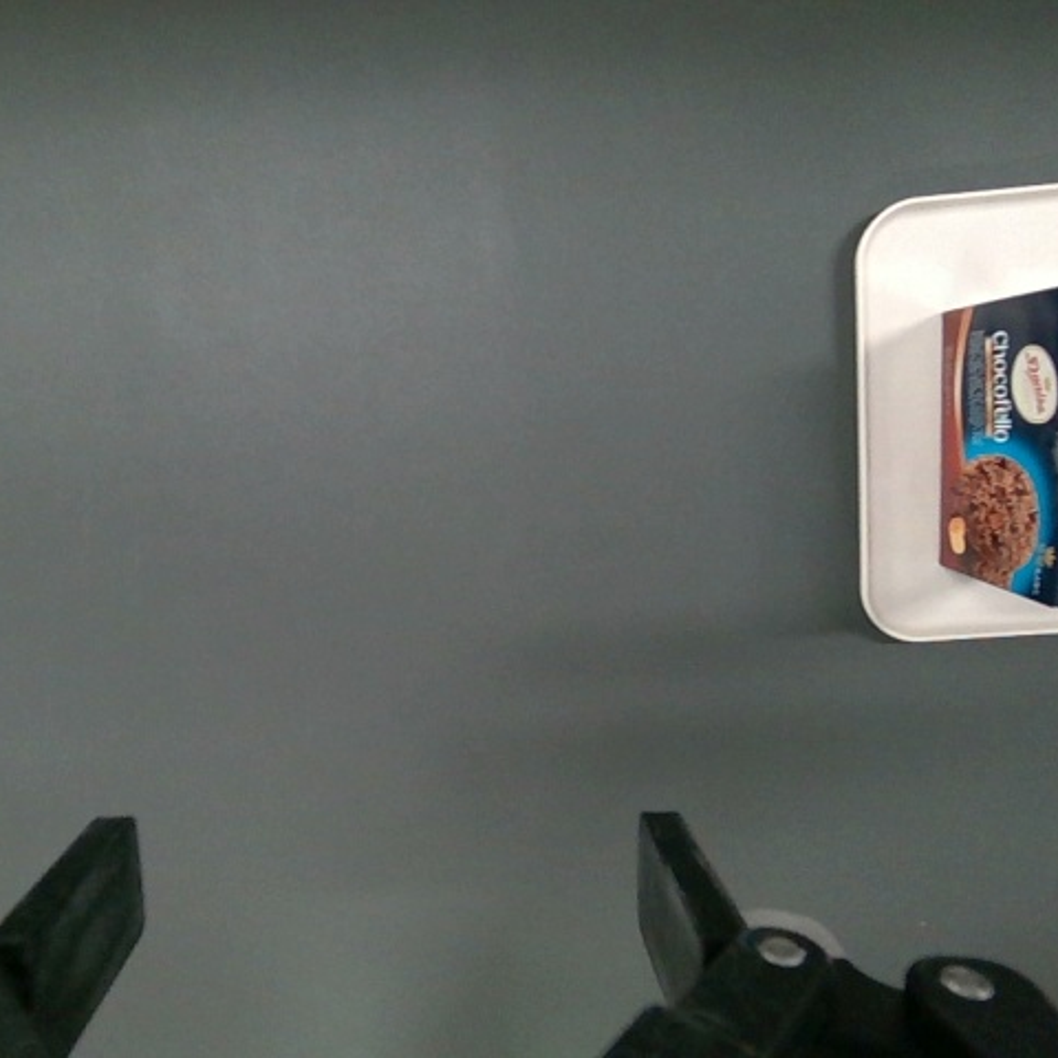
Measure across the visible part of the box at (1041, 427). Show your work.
Physical span ≈ 14.7 cm
Edge pixels: (1041, 292), (1041, 602)
Apparent span = 602 - 292 = 310 px
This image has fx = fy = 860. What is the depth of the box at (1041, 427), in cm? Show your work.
Distance = focal length · physical span / apparent span = 860 · 14.7 / 310 = 40.8 cm
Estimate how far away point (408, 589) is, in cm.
54.2
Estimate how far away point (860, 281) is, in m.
0.490
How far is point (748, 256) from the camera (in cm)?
49.9
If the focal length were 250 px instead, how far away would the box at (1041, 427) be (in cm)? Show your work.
Distance = focal length · physical span / apparent span = 250 · 14.7 / 310 = 11.9 cm
